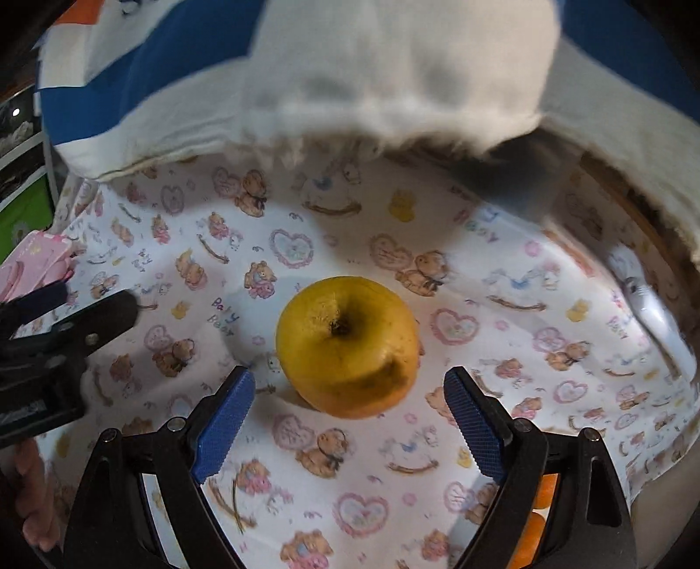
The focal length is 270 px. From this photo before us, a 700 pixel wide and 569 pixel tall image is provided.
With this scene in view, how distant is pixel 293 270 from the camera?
8.04 inches

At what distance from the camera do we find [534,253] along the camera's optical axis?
0.124 meters

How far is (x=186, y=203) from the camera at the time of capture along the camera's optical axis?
0.643ft

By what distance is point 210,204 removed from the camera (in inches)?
7.48

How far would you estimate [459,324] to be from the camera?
17.9cm

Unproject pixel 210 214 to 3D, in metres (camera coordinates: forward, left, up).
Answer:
(0.196, 0.117, 0.067)

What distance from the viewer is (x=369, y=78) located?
3.3cm

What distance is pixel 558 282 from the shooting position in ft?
0.410

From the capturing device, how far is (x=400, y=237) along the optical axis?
0.511 feet

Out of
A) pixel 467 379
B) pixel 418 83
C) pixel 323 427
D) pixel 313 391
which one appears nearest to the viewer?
pixel 418 83

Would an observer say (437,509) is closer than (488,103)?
No

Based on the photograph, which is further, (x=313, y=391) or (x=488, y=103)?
(x=313, y=391)

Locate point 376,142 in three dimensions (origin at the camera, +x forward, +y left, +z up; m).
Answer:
(0.042, -0.005, 0.027)

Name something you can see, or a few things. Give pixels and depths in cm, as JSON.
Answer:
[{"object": "yellow apple", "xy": [347, 345], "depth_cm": 13.1}, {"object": "baby-print cloth", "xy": [306, 245], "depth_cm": 18.8}]

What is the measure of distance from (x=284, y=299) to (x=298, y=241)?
0.053 meters

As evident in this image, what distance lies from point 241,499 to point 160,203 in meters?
0.259

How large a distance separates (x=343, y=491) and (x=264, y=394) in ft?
0.284

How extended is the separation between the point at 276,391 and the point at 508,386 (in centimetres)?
18.5
